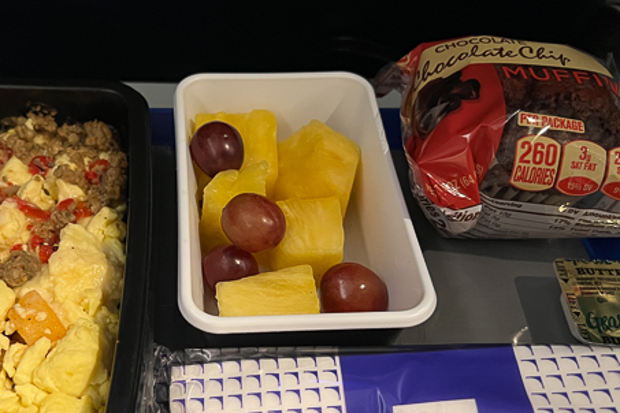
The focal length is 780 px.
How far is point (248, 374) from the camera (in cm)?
23.9
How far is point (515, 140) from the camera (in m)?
0.257
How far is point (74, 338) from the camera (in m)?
0.242
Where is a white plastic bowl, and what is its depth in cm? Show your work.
Location: (362, 218)
Edge pixels: (225, 75), (397, 327)
Apparent size = sqrt((397 - 225)^2 + (327 - 75)^2) = 305 px
Actual size ≈ 11.0 cm
Depth = focal length * actual size / apparent size = 780 * 11.0 / 305 = 28.1 cm
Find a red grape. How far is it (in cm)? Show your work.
Location: (352, 289)
Edge pixels: (322, 285), (386, 294)
Apparent size = sqrt((386 - 322)^2 + (294 - 285)^2) = 65 px
Actual size ≈ 2.1 cm
Depth = focal length * actual size / apparent size = 780 * 2.1 / 65 = 25.2 cm
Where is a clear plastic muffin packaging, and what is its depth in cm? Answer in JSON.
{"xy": [533, 144], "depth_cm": 25.6}
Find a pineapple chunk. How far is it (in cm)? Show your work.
Location: (270, 294)
Edge pixels: (218, 300), (316, 289)
Apparent size = sqrt((316 - 218)^2 + (300 - 289)^2) = 99 px
Actual size ≈ 3.1 cm
Depth = focal length * actual size / apparent size = 780 * 3.1 / 99 = 24.4 cm
